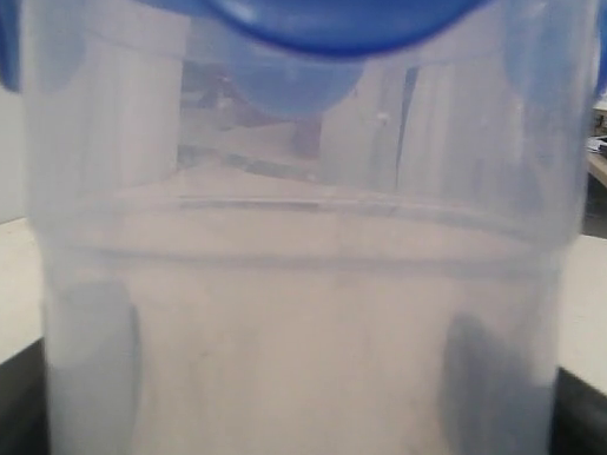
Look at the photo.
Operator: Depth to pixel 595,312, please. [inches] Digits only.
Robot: 17
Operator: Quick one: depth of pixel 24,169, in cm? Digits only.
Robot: 50
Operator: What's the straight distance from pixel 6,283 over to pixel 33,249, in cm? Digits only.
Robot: 7
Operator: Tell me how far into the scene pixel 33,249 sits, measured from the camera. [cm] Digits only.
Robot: 44
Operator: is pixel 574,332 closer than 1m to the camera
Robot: yes
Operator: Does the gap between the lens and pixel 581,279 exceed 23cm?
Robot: yes
